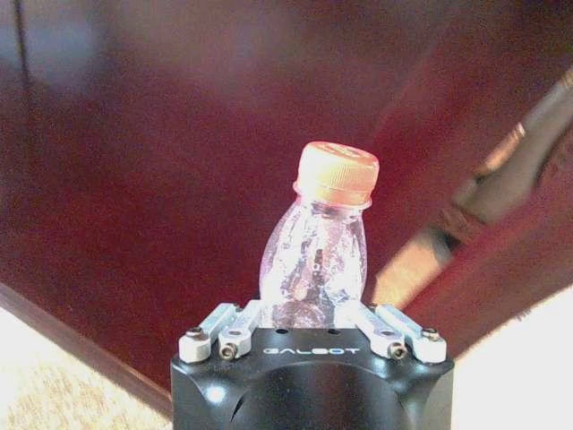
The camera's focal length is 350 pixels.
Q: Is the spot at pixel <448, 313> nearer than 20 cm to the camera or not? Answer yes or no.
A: no
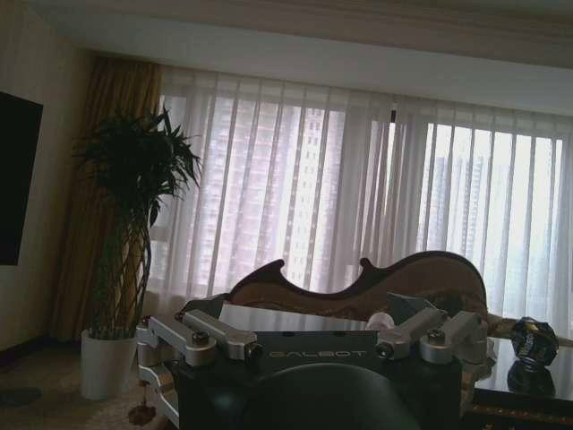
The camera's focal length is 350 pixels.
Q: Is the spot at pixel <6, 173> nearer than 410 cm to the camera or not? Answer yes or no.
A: yes
